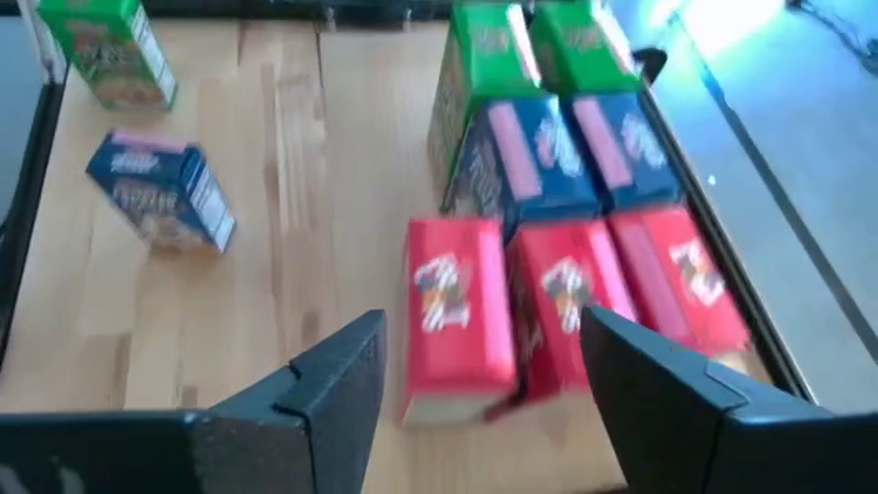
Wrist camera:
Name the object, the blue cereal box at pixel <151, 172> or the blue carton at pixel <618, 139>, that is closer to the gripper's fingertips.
blue carton
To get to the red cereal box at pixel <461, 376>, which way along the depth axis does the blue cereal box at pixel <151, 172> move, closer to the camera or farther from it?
closer
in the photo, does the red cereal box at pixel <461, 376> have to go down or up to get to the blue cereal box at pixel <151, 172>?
up
